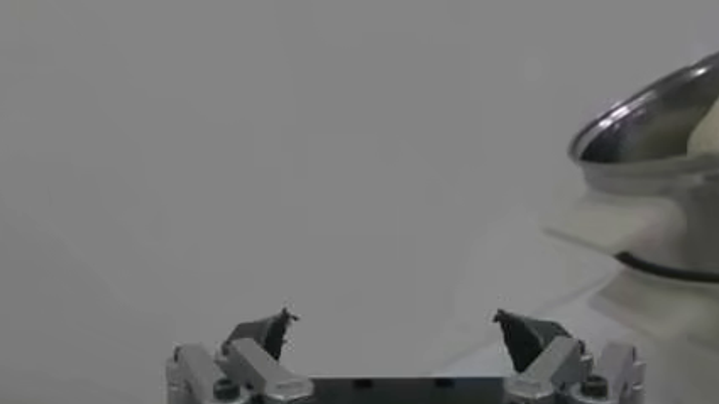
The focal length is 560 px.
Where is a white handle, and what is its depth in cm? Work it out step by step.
Location: (608, 223)
Edges: (556, 220), (682, 230)
Apparent span = √((682 − 556)² + (230 − 220)²) = 126 px
Physical span ≈ 7.3 cm
Distance = focal length × physical span / apparent span = 560 × 7.3 / 126 = 32.4 cm
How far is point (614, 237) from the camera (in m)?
0.300
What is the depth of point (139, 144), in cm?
60.0
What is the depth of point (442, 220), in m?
0.652
